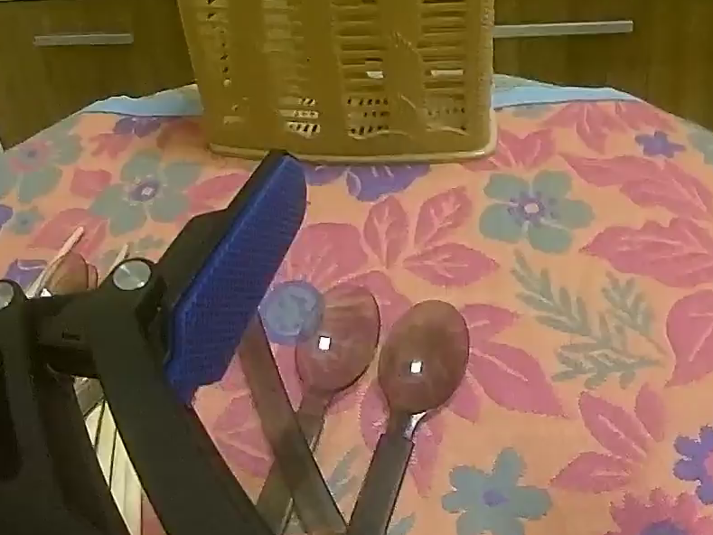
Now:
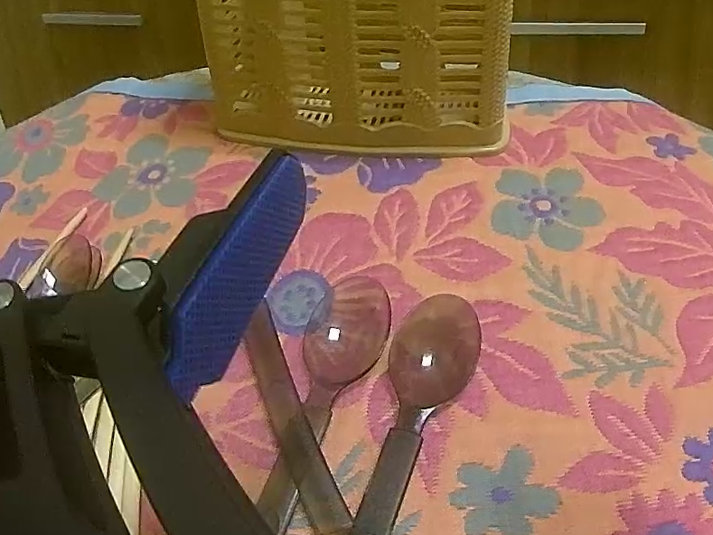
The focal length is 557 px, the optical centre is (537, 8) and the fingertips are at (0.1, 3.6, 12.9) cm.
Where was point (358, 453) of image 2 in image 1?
[351, 459]
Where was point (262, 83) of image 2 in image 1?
[251, 97]
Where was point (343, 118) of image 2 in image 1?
[331, 128]
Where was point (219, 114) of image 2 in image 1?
[209, 128]
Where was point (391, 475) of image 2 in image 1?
[383, 480]
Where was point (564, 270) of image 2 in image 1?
[553, 273]
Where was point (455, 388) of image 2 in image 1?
[445, 392]
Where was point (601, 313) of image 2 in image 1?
[590, 314]
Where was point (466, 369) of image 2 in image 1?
[456, 373]
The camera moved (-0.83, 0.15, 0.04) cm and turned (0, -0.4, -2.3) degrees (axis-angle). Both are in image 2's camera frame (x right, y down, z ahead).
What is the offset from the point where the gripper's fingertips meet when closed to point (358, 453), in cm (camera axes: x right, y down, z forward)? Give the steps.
Match in image 1: (351, 459)
Lens distortion: too large to triangulate
Depth ~ 13.5 cm
Right of the camera ~ -6.0 cm
Down from the camera ~ 15.0 cm
From the fingertips = (right, down, depth) - fingertips = (-6.0, 15.0, 13.5) - (0.1, 3.6, 12.9) = (-6.1, 11.4, 0.6) cm
Between the fingers? no
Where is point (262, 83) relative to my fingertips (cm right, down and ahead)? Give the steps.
Match in image 1: (251, 97)
Lens distortion: too large to triangulate
Depth ~ 29.2 cm
Right of the camera ~ -15.9 cm
Down from the camera ~ 4.4 cm
From the fingertips = (right, down, depth) - fingertips = (-15.9, 4.4, 29.2) - (0.1, 3.6, 12.9) = (-16.0, 0.8, 16.3) cm
Between the fingers? no
